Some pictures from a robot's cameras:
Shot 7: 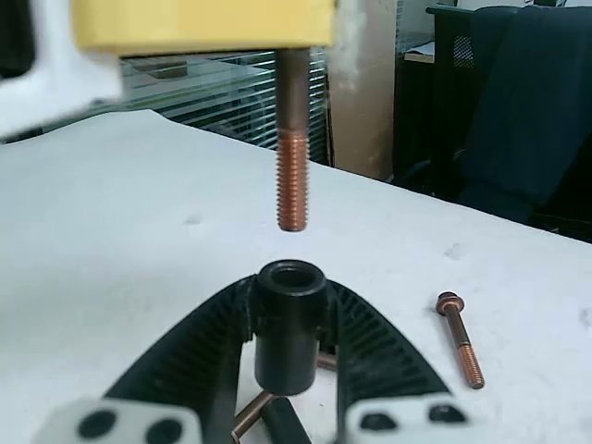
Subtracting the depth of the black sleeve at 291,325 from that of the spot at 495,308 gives 220 millimetres.
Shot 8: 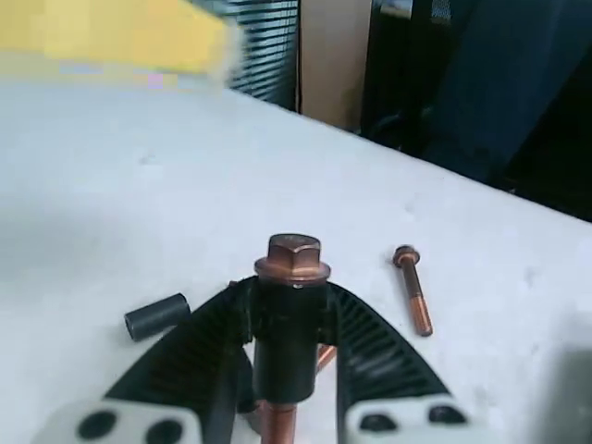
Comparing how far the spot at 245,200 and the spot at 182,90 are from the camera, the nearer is the spot at 245,200.
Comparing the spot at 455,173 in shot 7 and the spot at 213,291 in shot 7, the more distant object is the spot at 455,173 in shot 7.
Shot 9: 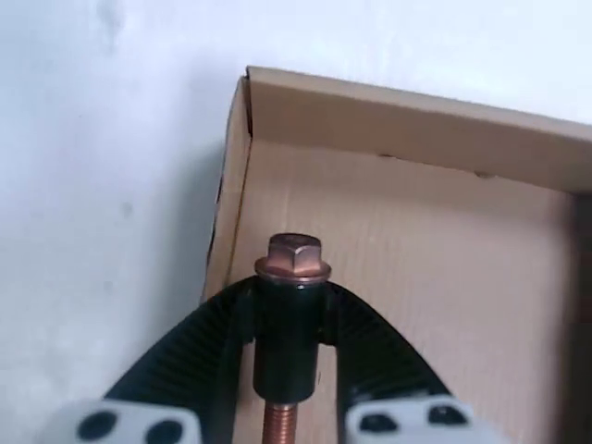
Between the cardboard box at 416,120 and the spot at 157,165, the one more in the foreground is the cardboard box at 416,120.
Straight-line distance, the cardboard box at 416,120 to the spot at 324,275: 51 millimetres.
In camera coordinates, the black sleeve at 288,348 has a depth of 117 millimetres.
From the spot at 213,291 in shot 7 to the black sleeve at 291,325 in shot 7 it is 240 millimetres.
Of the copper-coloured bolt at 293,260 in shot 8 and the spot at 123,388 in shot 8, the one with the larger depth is the copper-coloured bolt at 293,260 in shot 8.
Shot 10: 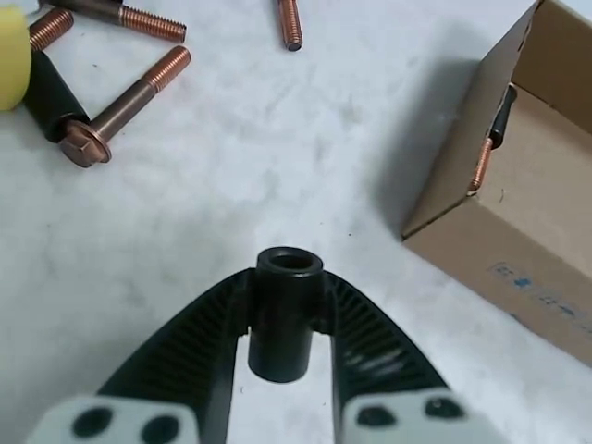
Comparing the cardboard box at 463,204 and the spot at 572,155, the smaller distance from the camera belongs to the cardboard box at 463,204.
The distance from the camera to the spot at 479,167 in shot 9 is 155 millimetres.
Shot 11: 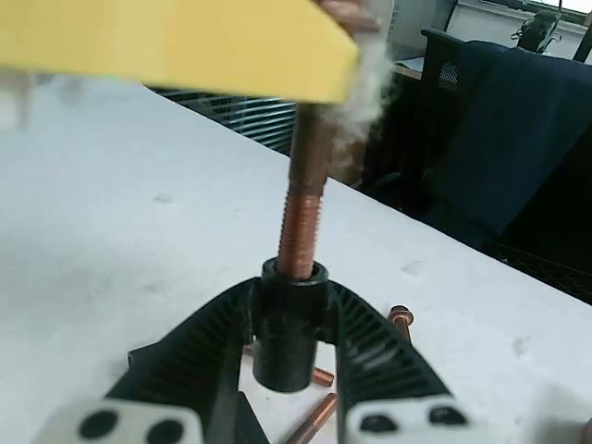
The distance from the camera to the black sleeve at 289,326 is 119 millimetres.
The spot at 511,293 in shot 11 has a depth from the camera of 406 millimetres.
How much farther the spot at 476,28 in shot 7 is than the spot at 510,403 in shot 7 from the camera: 223 millimetres.
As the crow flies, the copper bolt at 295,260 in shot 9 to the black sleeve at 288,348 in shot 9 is 25 millimetres.
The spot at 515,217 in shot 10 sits 218 millimetres from the camera.
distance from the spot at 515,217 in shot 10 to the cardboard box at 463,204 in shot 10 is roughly 81 millimetres
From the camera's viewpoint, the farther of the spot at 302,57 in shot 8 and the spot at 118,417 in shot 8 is the spot at 302,57 in shot 8.
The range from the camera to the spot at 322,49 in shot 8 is 1239 millimetres.
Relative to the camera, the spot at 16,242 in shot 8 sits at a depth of 285 millimetres.
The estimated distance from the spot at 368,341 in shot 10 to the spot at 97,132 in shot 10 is 134 millimetres.
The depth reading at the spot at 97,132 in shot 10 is 165 millimetres.
